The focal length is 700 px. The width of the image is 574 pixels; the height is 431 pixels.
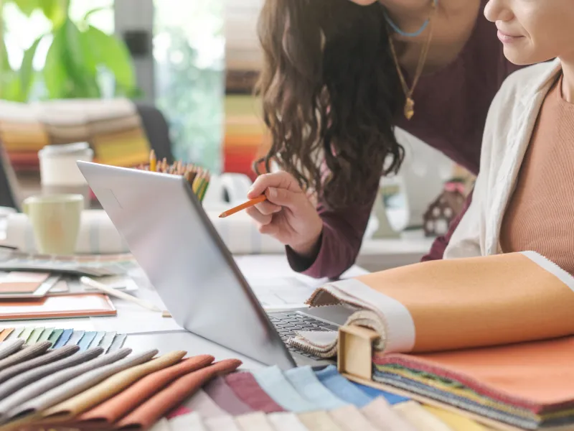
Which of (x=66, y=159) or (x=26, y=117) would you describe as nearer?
(x=66, y=159)

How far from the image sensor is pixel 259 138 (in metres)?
2.85

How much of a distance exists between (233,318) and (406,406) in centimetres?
20

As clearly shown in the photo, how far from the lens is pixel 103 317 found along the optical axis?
0.87 meters

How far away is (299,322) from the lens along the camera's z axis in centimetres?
82

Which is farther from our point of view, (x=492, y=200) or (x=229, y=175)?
(x=229, y=175)

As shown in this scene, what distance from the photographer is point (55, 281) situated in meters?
1.04

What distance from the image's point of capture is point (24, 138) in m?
2.16

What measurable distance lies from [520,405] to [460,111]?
0.95 meters

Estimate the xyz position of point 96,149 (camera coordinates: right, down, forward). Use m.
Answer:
(-0.62, -0.21, 2.27)

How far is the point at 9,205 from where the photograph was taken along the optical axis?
2.17 metres

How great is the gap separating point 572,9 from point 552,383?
0.46m

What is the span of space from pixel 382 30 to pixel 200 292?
79 centimetres

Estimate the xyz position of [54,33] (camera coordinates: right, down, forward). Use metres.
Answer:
(-0.95, -0.75, 2.85)

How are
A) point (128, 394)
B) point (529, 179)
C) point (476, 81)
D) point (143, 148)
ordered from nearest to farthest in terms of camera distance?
point (128, 394), point (529, 179), point (476, 81), point (143, 148)

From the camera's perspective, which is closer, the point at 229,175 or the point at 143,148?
the point at 229,175

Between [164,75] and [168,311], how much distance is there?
2.58m

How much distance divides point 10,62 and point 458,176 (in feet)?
6.90

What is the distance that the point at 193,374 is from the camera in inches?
22.7

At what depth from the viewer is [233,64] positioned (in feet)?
9.73

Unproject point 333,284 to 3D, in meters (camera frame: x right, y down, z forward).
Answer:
(0.04, 0.07, 0.66)

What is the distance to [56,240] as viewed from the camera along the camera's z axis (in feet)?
4.15

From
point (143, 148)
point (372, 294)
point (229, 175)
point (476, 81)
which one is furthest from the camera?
point (143, 148)
